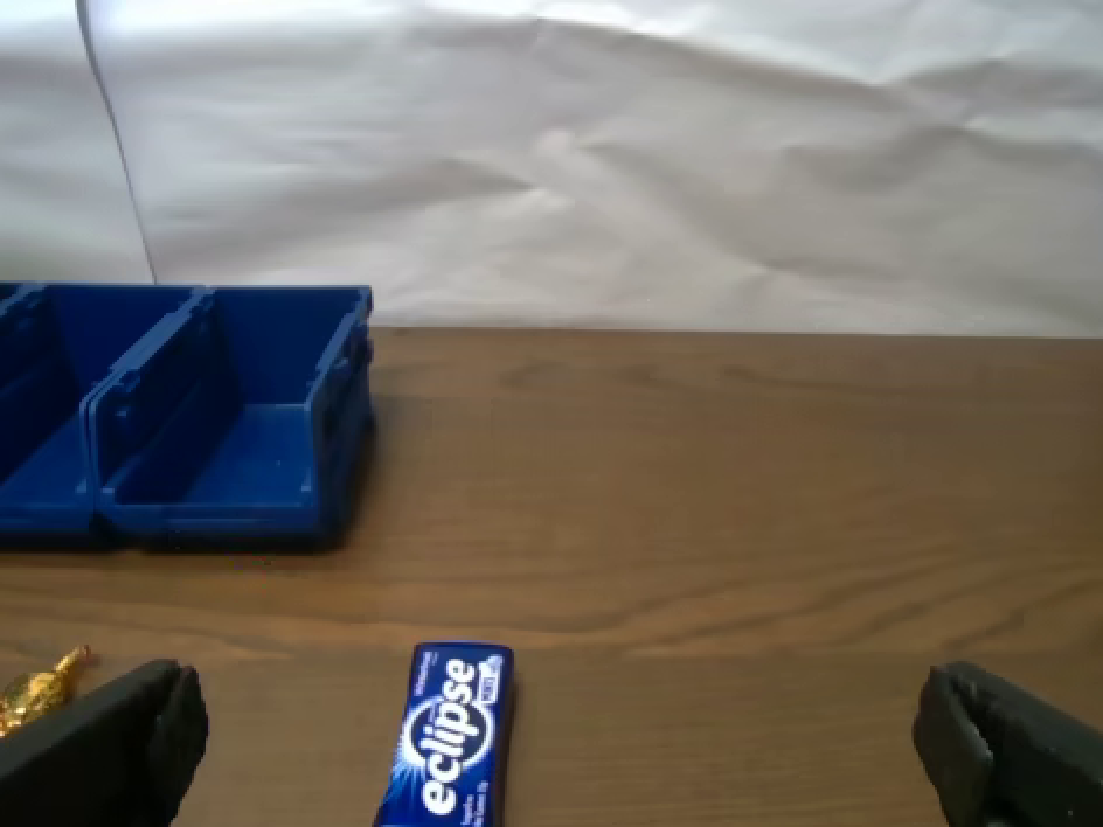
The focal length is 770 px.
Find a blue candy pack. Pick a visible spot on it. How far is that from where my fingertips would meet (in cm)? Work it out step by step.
Where the fingertips would meet: pixel (572, 663), depth ≈ 9.9 cm
Blue candy pack: pixel (442, 802), depth ≈ 24.1 cm
Forward = object depth − fingertip depth = 24.1 − 9.9 = 14.2 cm
Right of the fingertips ≈ -4.1 cm
Down from the fingertips ≈ 8.8 cm
Straight-line distance = √(forward² + right² + down²) = √(14.2² + (-4.1)² + 8.8²) = 17.2 cm
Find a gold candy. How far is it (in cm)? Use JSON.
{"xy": [38, 692], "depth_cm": 28.5}
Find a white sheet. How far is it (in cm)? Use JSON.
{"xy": [758, 164], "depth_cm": 56.3}
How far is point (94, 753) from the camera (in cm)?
7.6
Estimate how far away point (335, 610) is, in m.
0.343
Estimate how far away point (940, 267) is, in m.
0.612
